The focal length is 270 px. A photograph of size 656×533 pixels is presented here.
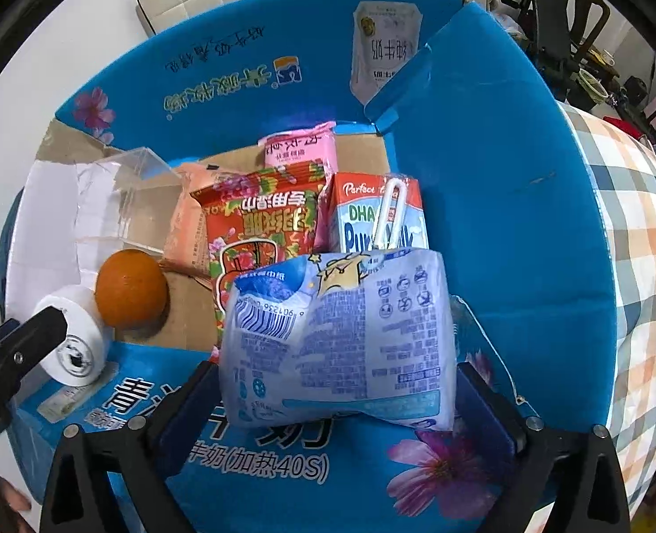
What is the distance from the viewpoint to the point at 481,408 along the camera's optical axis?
0.076 meters

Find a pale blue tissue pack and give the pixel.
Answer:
(337, 340)

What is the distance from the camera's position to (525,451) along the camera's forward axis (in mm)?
51

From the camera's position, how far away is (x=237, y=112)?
7.59 inches

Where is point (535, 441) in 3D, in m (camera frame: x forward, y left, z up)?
(0.051, -0.063, -0.051)

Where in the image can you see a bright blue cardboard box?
(492, 233)

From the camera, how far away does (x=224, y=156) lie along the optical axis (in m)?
0.239

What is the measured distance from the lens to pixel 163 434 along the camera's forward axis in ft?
0.201

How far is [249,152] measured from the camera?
0.237 m

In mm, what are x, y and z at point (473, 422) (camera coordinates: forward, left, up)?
(80, -55, -58)

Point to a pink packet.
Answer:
(299, 149)

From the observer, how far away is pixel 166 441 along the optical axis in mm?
61

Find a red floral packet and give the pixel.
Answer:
[257,233]

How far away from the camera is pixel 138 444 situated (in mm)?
52
